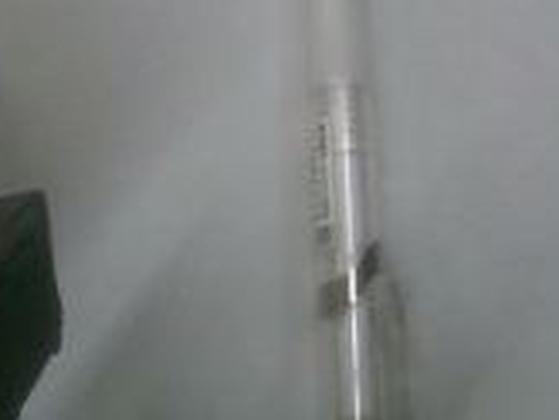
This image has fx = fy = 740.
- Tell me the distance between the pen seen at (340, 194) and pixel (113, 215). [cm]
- 4.2 centimeters
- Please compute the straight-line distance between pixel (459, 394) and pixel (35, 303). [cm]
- 7.3 centimeters
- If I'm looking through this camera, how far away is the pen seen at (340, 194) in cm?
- 13.7 centimeters
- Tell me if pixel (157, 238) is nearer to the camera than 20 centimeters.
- yes
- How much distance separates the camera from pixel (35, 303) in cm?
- 8.7 centimeters
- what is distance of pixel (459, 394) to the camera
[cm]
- 12.5 centimeters
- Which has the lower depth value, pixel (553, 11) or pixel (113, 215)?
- pixel (113, 215)
